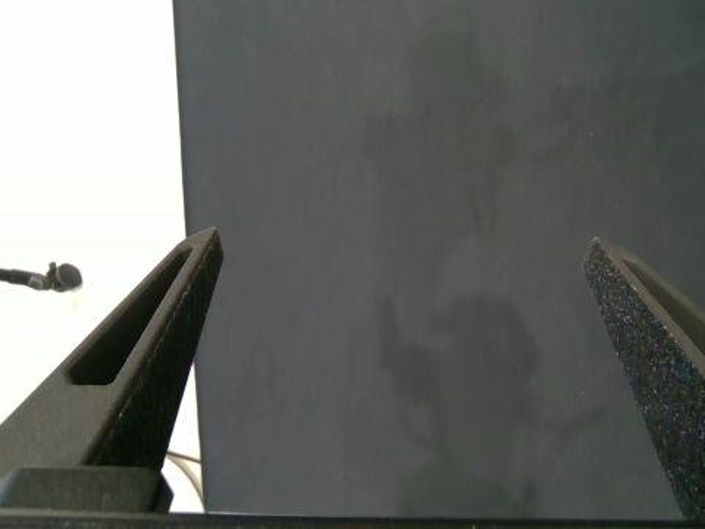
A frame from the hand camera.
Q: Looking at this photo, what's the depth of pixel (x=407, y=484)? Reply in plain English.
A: Looks like 42.0 centimeters.
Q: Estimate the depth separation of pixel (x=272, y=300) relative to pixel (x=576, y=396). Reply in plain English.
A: Close to 6.7 centimeters.
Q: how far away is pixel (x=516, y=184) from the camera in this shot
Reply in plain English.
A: Roughly 40.2 centimeters.
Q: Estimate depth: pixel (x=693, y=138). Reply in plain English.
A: 37.0 centimeters.
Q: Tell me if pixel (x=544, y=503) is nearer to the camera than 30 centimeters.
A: nope
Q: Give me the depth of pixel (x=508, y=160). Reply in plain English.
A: 40.4 centimeters, roughly.
